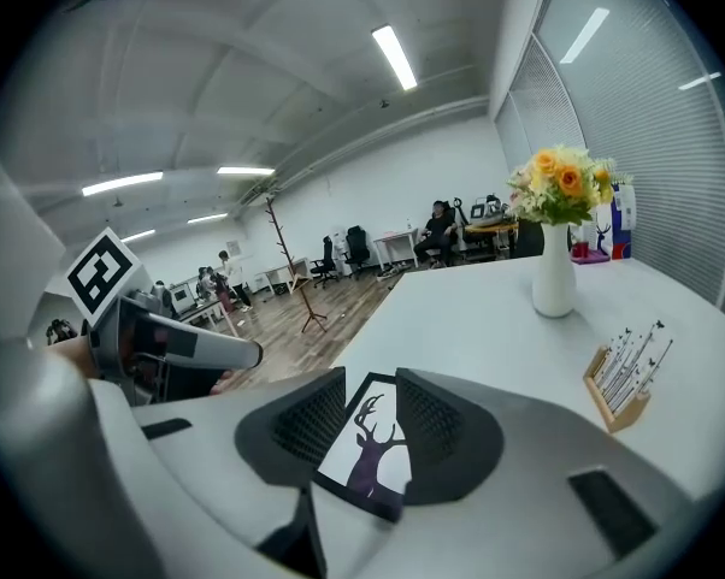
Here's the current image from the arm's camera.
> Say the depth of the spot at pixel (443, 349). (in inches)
13.5 in.
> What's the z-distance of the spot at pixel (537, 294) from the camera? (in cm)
31.1 cm.
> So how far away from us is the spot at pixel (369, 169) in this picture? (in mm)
3536 mm.
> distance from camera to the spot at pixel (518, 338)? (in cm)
28.3 cm.
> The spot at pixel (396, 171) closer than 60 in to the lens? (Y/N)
N.
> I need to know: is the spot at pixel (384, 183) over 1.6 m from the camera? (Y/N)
Y.
